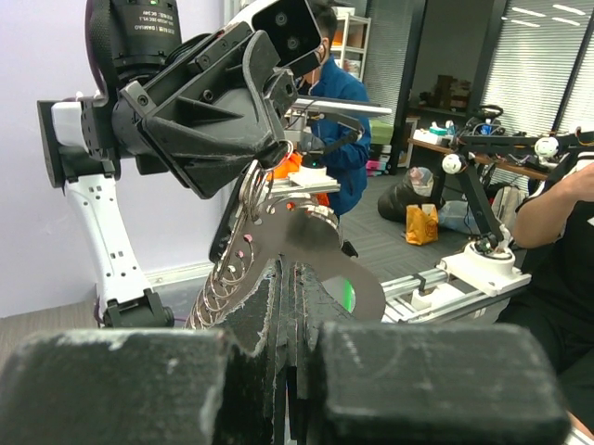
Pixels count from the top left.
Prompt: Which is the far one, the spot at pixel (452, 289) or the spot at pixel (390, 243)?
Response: spot at pixel (390, 243)

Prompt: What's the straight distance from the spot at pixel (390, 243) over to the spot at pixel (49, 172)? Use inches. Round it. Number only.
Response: 110

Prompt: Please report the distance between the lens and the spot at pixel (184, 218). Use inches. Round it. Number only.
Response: 32

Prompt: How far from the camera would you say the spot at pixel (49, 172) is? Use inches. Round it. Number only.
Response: 20

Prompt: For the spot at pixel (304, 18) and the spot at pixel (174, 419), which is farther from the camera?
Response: spot at pixel (304, 18)

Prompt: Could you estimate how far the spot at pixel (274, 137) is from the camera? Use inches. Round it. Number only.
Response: 6

